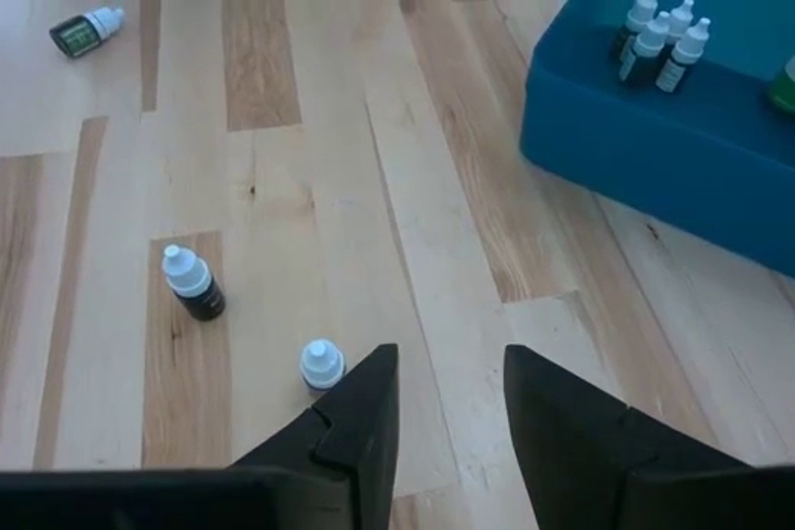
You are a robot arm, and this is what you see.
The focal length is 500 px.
Suppose a robot labels objects in order along a horizontal pass, and the white cap at (322, 361) gets an earlier label than the small bottle at (191, 280). Did it start at the left or right?

right

After swapping the small bottle at (191, 280) with the white cap at (322, 361), is the small bottle at (191, 280) on the left or right side of the white cap at (322, 361), as seen by the camera?

right

